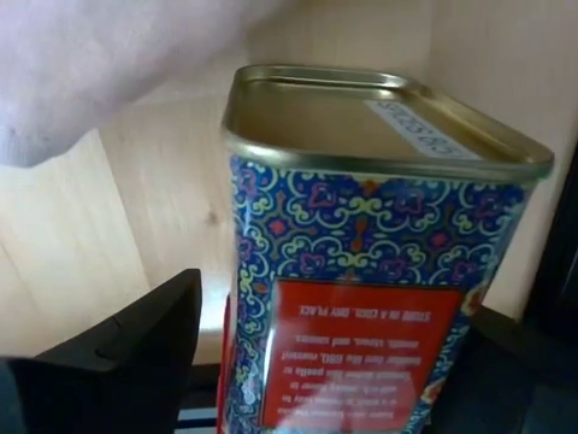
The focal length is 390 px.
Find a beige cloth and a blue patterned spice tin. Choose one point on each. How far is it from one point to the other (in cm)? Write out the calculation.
Beige cloth: pixel (10, 72), depth ≈ 6.7 cm
Blue patterned spice tin: pixel (384, 180), depth ≈ 5.3 cm
Difference in the image plane ≈ 6.4 cm
Depth difference = 6.7 - 5.3 = 1.4 cm
Distance = √(difference in the image plane² + depth difference²) = √(6.4² + 1.4²) = 6.6 cm
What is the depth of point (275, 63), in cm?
10.7
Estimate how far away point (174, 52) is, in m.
0.071
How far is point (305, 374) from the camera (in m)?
0.071
